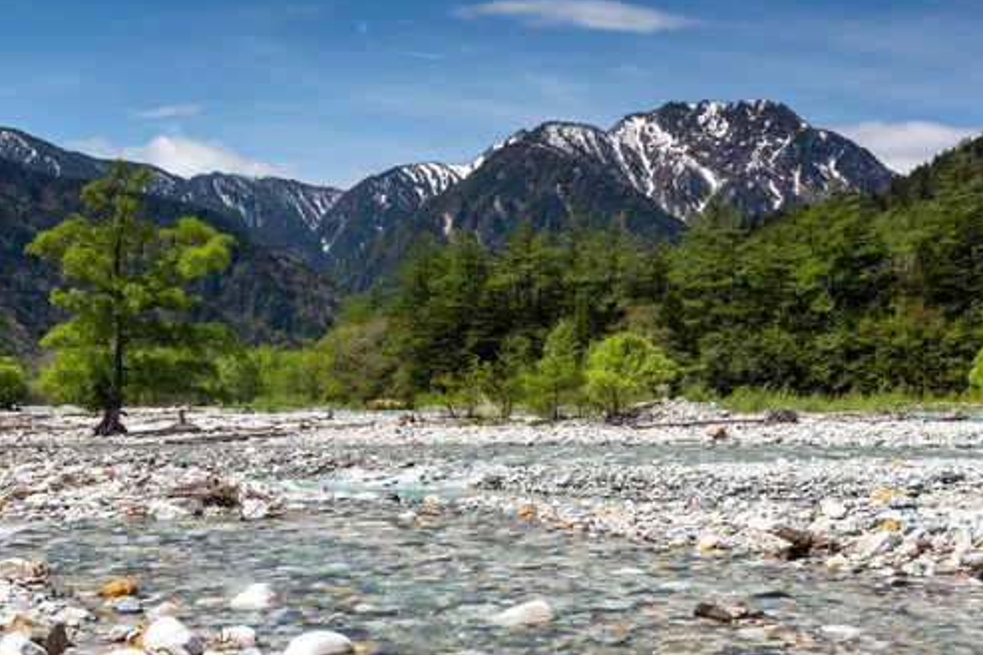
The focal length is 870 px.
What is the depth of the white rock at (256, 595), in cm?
687.9
